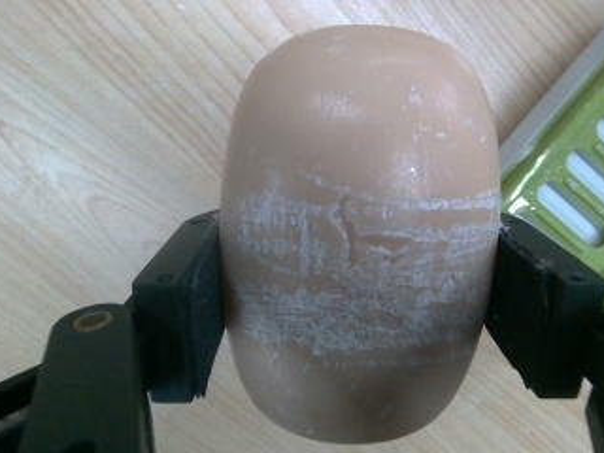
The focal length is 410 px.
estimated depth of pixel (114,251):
19.1 centimeters.
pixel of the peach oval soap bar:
(357,234)
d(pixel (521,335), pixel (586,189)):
12.9 centimeters.
